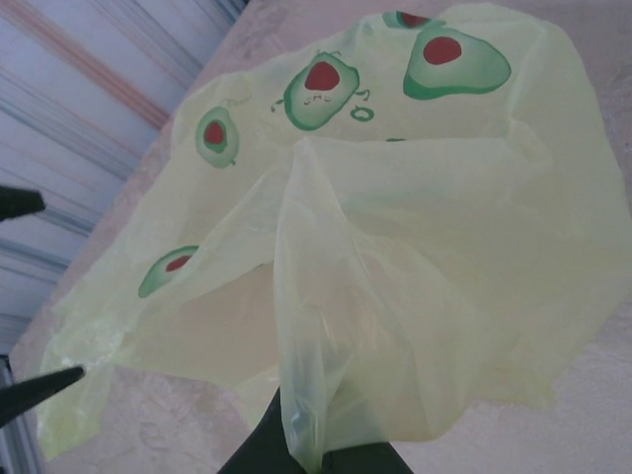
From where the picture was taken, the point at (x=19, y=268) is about 62 cm away.
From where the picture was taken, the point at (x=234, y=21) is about 69 cm away.
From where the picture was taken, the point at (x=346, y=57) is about 29 cm away.
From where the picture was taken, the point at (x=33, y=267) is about 63 cm away.
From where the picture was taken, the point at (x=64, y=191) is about 62 cm away.
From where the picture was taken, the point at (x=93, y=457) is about 41 cm away.
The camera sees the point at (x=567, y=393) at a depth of 23 cm.
